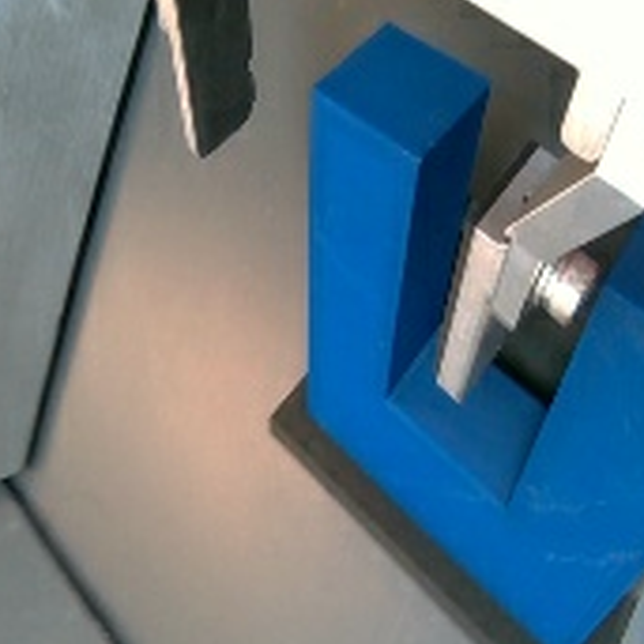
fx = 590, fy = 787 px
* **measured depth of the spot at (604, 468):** 4.9 in
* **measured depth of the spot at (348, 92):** 5.3 in
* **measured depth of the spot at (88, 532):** 12.3 in
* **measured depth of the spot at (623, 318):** 4.2 in
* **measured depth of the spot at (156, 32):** 11.1 in
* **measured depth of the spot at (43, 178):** 11.4 in
